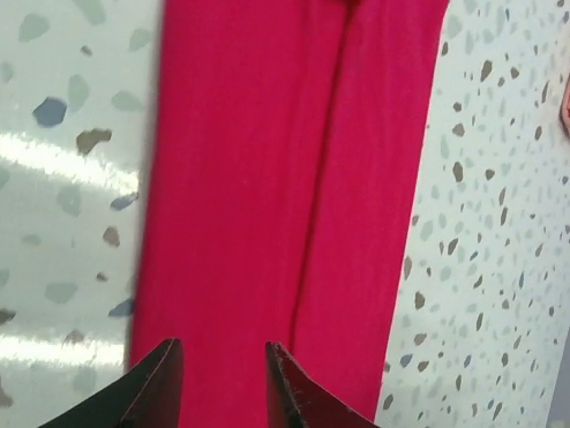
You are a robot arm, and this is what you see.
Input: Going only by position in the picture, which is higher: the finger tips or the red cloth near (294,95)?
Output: The red cloth near (294,95).
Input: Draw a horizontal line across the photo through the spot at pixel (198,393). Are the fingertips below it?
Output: No.
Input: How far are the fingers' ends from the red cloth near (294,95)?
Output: Approximately 19.8 centimetres.
